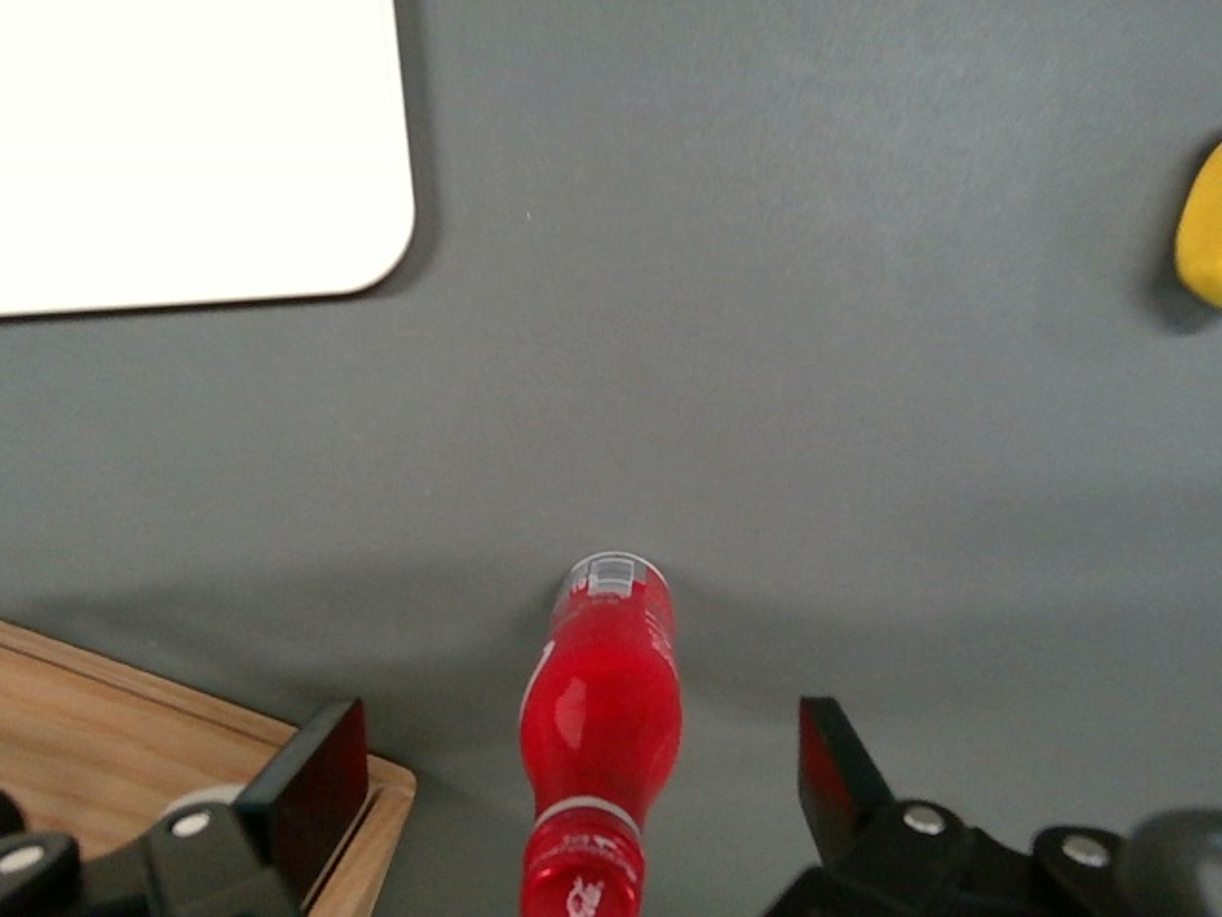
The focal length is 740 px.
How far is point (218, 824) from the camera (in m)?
0.096
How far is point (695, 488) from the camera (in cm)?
32.4
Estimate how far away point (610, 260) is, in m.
0.308
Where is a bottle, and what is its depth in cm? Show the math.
Position in the image: (600, 705)
Edge pixels: (520, 734), (678, 734)
Span in the image = 678 - 520 = 158 px
True span: about 4.4 cm
Depth = focal length * true span / span in the image = 740 * 4.4 / 158 = 20.6 cm
